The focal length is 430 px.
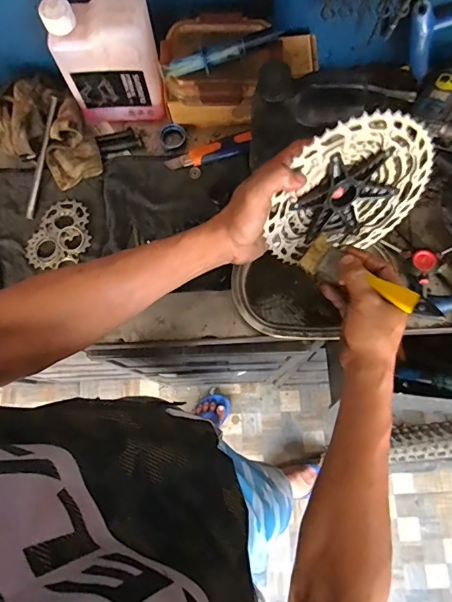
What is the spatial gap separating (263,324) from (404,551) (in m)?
1.10

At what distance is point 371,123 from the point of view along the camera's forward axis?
0.40m

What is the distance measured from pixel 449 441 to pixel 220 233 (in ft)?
1.96

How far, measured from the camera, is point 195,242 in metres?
0.42

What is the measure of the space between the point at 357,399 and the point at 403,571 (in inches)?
44.34

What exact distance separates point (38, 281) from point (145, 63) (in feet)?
1.10

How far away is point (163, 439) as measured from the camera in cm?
38.2

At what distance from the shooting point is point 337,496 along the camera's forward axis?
15.50 inches

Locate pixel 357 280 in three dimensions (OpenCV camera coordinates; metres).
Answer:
(0.141, -0.022, 0.451)

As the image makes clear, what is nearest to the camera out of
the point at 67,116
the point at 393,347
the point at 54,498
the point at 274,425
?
the point at 54,498

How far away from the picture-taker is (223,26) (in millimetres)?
531

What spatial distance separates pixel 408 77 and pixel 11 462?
74.3cm

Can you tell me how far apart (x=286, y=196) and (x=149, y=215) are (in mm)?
262

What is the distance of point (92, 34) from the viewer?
20.24 inches

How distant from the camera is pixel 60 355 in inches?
16.10

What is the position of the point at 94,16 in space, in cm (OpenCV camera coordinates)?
(-15.6, -33.9, 51.6)

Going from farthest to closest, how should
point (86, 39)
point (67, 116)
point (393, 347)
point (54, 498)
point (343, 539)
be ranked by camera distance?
1. point (67, 116)
2. point (86, 39)
3. point (393, 347)
4. point (343, 539)
5. point (54, 498)

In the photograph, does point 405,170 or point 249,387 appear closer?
point 405,170

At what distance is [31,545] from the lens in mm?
215

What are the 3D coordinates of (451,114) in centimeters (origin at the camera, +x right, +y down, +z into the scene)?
(32.3, -26.7, 60.3)

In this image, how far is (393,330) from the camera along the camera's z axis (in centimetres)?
44.2

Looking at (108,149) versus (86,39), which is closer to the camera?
(86,39)

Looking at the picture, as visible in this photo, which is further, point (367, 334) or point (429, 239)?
point (429, 239)
